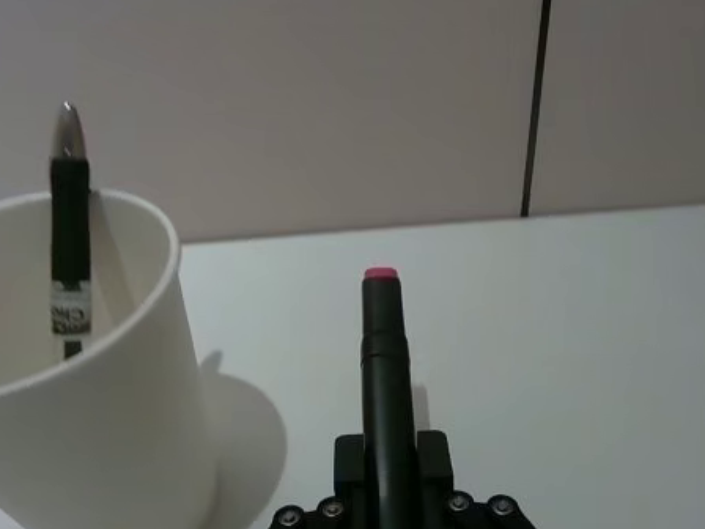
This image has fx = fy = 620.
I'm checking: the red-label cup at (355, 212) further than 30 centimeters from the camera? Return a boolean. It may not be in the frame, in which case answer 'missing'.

missing

Is point (239, 213) at less than 20 centimeters from the camera? Return a boolean.

false

Is point (468, 219) further away from the camera than the cup at (47, 397)? Return a boolean. It may not be in the frame, in which case answer 'missing'.

true

